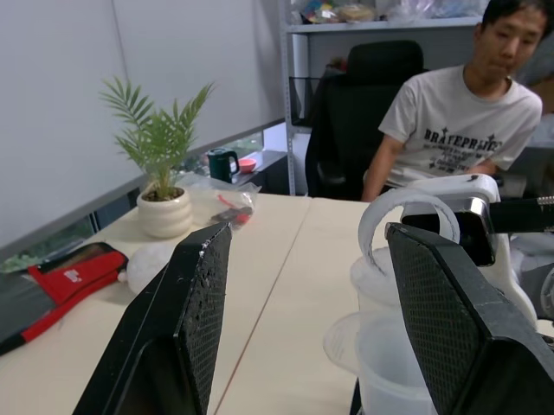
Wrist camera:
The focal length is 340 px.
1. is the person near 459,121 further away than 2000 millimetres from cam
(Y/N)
N
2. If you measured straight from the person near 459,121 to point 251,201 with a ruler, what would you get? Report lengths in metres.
roughly 0.776 metres
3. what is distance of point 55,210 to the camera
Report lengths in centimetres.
roughly 73.7 centimetres
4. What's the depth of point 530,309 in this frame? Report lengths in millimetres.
roughly 181 millimetres
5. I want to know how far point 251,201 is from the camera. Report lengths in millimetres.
roughly 713 millimetres
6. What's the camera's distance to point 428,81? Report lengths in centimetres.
roughly 108.5 centimetres
